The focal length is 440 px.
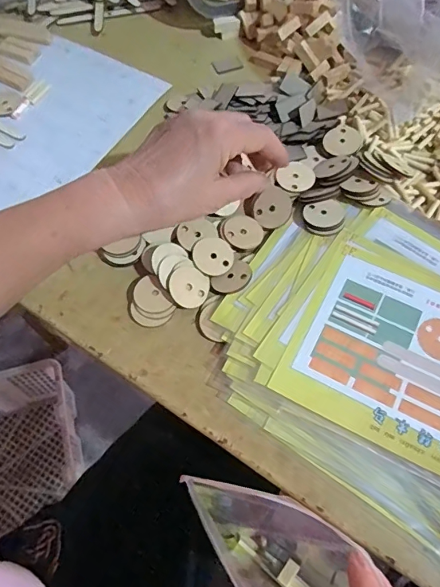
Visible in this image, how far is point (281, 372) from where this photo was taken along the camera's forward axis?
0.324 m

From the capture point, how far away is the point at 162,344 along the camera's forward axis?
1.156ft

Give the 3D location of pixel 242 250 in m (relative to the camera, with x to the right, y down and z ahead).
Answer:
(0.020, -0.037, 0.383)

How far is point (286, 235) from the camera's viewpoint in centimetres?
38.5

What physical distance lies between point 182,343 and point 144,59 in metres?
0.345

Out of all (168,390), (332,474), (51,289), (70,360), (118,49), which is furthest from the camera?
(70,360)

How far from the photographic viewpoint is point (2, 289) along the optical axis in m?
0.305

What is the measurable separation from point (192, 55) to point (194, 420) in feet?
1.340

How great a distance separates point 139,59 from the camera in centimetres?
50.4

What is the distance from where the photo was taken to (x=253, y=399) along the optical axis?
0.325 metres

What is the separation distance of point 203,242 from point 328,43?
0.274 meters

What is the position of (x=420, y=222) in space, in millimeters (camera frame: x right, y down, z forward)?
(174, -61, 384)

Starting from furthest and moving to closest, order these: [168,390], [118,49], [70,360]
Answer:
1. [70,360]
2. [118,49]
3. [168,390]

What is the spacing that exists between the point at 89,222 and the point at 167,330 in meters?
0.108

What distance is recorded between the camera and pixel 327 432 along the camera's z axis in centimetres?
30.8

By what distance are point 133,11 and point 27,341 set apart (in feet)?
2.922

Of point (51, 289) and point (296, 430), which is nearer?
point (296, 430)

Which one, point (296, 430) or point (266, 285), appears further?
point (266, 285)

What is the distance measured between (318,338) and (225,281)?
0.292 ft

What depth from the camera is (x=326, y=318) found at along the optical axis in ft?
1.122

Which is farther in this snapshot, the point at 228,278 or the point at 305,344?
the point at 228,278

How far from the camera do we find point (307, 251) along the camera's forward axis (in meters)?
0.375

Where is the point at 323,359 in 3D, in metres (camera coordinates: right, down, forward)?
(0.076, 0.048, 0.328)
